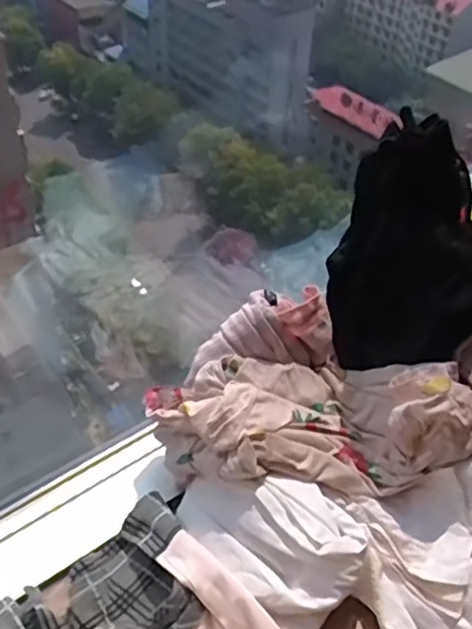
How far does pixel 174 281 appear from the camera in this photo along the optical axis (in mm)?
718

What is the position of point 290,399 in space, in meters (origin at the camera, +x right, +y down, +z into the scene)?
(0.054, 0.084, 0.655)

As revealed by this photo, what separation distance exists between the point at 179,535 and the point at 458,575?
25.3 cm

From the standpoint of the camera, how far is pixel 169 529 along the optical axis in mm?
610

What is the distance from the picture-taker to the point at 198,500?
623 millimetres

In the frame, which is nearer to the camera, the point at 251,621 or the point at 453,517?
the point at 251,621

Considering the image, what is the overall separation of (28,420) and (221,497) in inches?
9.56

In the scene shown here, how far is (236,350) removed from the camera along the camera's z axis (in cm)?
65.9

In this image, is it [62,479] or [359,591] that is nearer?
[359,591]

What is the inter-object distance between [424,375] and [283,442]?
14.9cm

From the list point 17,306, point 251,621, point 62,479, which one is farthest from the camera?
point 17,306

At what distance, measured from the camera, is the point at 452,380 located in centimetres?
62.2

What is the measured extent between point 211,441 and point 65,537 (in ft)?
0.601

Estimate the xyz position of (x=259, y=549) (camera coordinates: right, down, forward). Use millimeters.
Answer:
(21, 209, 590)

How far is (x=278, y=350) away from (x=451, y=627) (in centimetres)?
29.4

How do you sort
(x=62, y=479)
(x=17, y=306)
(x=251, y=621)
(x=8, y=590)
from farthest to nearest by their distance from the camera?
(x=17, y=306), (x=62, y=479), (x=8, y=590), (x=251, y=621)

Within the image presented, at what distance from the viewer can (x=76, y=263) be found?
86.1 centimetres

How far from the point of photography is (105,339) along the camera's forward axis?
70.1cm

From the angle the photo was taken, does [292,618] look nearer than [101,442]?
Yes

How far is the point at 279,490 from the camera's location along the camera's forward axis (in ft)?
1.979

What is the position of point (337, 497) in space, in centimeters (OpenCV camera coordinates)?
(9.6, 17.4, 62.8)

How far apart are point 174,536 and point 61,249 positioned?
422 mm

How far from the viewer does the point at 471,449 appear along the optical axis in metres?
0.621
